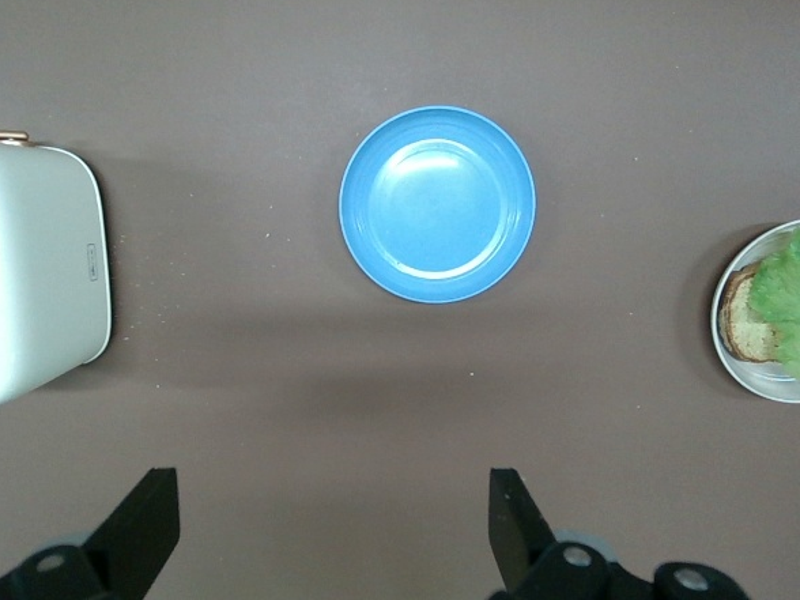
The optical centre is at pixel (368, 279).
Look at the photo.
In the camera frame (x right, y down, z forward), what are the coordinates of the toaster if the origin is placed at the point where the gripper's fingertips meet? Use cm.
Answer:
[-27.3, -8.6, 25.9]
